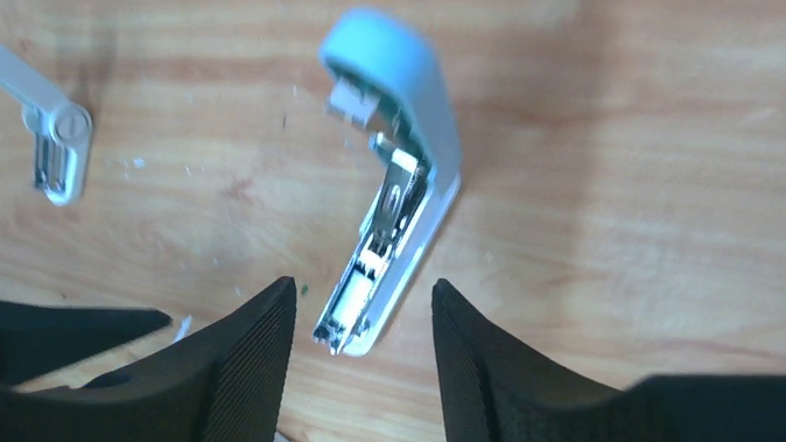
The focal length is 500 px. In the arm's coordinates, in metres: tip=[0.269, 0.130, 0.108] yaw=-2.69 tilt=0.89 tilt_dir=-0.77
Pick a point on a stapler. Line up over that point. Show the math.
Stapler: at (55, 119)
Where the gripper would land: (446, 255)
Error right in the picture ≈ -0.227 m
Error up in the picture ≈ 0.072 m
Picture right, in the arm's axes = (cos(yaw), sin(yaw)) = (cos(-2.69), sin(-2.69)) = (-0.900, -0.436)
Picture up, in the arm's axes = (-sin(yaw), cos(yaw)) = (0.436, -0.900)
Move = error right × picture right + error up × picture up = -0.227 × (-0.900, -0.436) + 0.072 × (0.436, -0.900) = (0.236, 0.034) m
Target = tip + move = (0.269, 0.130) + (0.236, 0.034) = (0.505, 0.164) m
Distance to move = √(0.236² + 0.034²) = 0.238 m
Lined up to begin with (within 0.02 m)? 0.238 ≥ 0.02, so no
